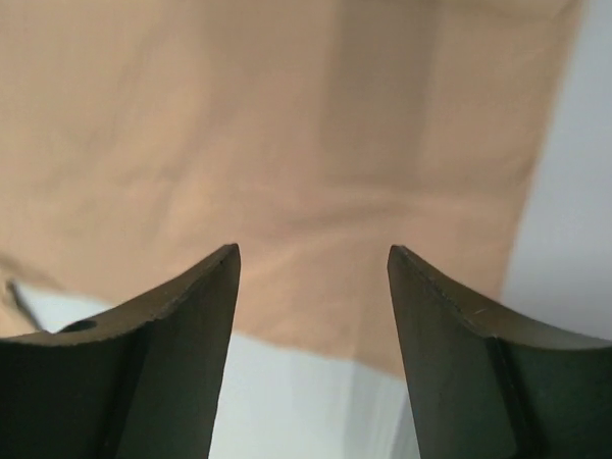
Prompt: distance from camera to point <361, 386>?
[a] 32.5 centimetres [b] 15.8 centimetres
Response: [a]

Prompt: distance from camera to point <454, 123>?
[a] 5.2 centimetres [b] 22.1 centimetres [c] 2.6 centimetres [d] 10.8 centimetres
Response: [b]

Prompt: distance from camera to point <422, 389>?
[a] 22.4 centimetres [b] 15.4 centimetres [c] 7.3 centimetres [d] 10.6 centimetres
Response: [d]

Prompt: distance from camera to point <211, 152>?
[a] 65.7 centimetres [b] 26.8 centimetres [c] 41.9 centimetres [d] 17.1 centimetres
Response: [b]

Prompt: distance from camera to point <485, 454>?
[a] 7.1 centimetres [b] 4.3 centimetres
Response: [a]

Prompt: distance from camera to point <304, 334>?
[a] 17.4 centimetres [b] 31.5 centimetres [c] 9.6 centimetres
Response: [b]

